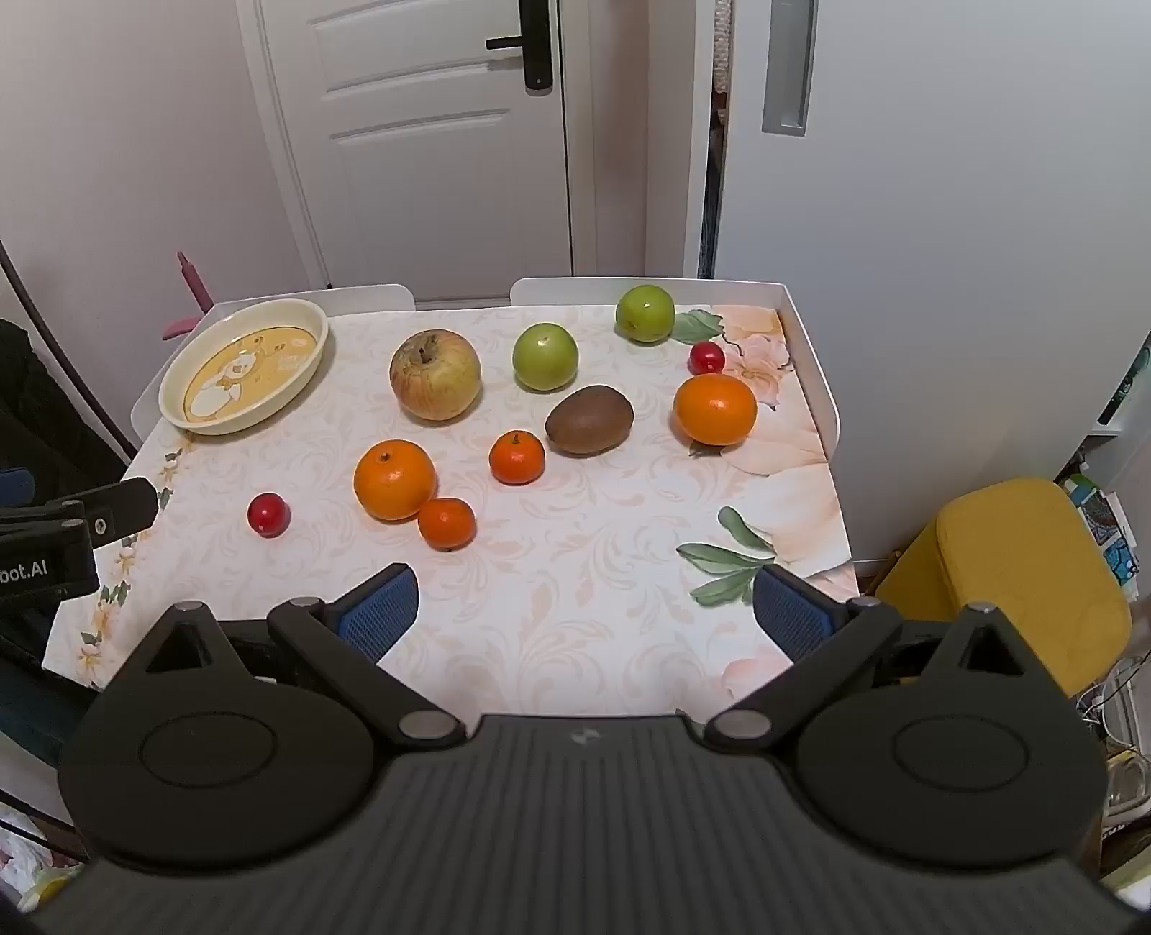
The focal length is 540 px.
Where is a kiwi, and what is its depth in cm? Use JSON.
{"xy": [593, 420], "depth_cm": 38.3}
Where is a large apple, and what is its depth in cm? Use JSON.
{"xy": [433, 371], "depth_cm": 38.5}
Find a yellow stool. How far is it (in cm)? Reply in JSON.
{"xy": [1013, 544], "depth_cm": 68.5}
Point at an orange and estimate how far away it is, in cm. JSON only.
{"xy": [393, 482], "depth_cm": 34.6}
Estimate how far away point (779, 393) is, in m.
0.438
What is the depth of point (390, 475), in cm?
34.7
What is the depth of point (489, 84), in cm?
100.3
